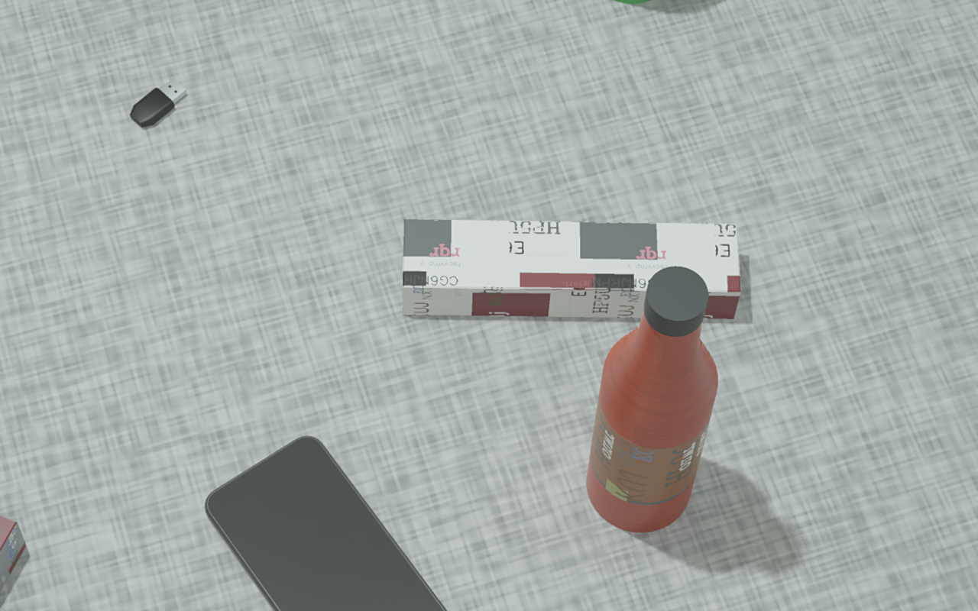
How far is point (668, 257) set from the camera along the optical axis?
1.393 m

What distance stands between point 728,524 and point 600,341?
13.4 cm

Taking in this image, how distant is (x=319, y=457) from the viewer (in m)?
1.358

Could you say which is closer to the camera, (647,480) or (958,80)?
(647,480)

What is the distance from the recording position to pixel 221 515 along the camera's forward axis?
1.340 m

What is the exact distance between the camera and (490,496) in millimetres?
1359

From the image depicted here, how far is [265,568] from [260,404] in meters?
0.104

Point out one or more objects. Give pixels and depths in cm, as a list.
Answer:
- plug (157, 104): 146.4 cm
- bottle (654, 408): 121.9 cm

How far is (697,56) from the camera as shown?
4.921 feet

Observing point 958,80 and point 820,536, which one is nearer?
point 820,536

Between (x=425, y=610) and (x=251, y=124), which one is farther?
(x=251, y=124)

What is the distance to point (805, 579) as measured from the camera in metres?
1.340

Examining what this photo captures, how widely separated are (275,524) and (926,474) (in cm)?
37.0

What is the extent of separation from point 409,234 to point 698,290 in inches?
10.98

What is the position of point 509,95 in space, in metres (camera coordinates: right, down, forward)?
(0.012, -0.129, 1.483)

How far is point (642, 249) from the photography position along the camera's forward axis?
1.395 metres

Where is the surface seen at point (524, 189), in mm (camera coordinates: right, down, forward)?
(21, -70, 1452)

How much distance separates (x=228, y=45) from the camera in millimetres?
1495
